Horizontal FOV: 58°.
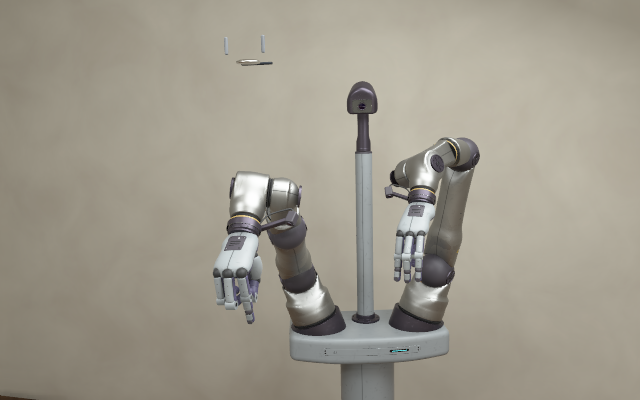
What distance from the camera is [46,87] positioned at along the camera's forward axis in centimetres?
276.9

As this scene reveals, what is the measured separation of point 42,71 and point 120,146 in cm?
53.5

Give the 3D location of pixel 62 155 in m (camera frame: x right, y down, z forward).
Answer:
(-1.253, -0.217, 2.803)

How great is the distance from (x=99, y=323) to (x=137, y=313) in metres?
0.229

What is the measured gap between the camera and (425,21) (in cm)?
229.8

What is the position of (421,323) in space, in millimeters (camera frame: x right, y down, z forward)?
(301, 366, 1707)

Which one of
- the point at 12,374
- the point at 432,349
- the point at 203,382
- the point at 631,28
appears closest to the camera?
the point at 432,349

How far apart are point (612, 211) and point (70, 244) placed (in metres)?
2.465

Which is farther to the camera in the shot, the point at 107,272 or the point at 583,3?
the point at 107,272

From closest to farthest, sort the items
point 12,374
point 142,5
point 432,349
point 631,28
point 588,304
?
point 432,349, point 631,28, point 588,304, point 142,5, point 12,374

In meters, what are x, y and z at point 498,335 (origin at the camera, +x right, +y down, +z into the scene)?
(0.747, 0.567, 2.409)

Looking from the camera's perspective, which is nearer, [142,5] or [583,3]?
[583,3]

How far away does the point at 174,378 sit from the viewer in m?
2.831

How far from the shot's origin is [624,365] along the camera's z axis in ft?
7.555

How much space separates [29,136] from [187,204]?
0.894 metres

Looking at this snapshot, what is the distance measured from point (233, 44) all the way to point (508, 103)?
1182mm

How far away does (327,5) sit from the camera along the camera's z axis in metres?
2.384

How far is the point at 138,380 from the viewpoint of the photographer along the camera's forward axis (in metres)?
2.885

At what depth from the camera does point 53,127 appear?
2.792 meters

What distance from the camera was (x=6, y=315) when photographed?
9.940 feet

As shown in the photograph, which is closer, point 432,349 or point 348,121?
point 432,349

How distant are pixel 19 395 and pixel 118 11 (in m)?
2.082

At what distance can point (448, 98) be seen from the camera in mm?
2319
